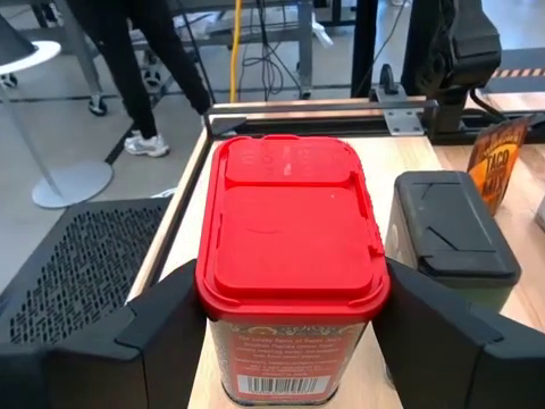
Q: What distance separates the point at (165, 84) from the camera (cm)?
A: Roughly 279.6cm from the viewpoint.
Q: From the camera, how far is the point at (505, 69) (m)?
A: Approximately 2.454m.
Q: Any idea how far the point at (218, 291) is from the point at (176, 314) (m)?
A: That's roughly 0.016m.
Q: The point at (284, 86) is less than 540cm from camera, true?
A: yes
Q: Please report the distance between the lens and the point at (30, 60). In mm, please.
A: Close to 1400mm.
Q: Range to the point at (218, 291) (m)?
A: 0.086m, roughly.
